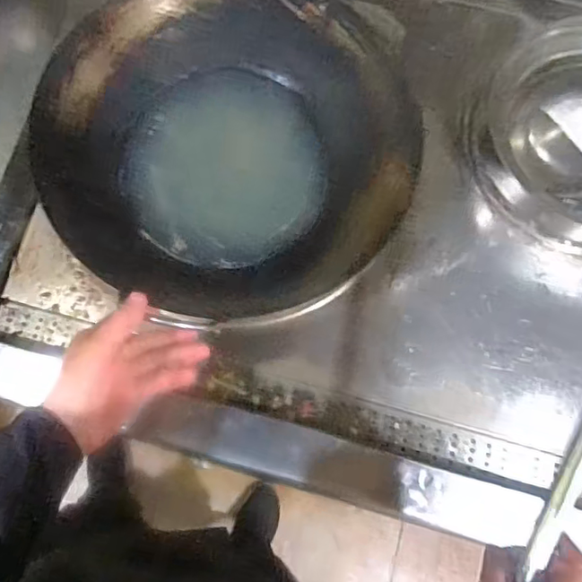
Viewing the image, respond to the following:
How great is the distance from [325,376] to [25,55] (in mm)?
693

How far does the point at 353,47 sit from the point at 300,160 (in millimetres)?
142

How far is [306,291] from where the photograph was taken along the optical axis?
2.411 ft

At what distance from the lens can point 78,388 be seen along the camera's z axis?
17.38 inches

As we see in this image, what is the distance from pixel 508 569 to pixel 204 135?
562 millimetres

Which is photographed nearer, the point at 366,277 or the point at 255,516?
the point at 366,277

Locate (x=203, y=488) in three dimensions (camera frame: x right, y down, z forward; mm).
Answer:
(-222, 486, 1358)

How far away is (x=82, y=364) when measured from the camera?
0.450m

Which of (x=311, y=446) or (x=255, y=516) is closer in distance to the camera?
(x=311, y=446)

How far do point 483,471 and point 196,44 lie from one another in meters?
0.637

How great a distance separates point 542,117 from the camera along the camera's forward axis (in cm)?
94.5

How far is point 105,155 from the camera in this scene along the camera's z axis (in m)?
0.669

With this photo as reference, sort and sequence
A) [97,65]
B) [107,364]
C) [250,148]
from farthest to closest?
[250,148] → [97,65] → [107,364]

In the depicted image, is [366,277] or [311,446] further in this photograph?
[366,277]

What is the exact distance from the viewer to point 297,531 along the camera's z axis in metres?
1.345

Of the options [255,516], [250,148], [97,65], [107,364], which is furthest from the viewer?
[255,516]

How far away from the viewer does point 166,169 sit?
699 millimetres

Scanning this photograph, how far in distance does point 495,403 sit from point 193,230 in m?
0.453

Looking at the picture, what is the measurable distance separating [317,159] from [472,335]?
1.033 ft

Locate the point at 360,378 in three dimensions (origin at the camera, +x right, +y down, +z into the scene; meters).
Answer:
(0.082, 0.113, 0.735)

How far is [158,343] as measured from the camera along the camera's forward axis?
529 mm

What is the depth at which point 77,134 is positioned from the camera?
639 millimetres

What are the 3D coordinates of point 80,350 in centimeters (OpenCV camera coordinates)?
(-17.9, 5.0, 45.5)
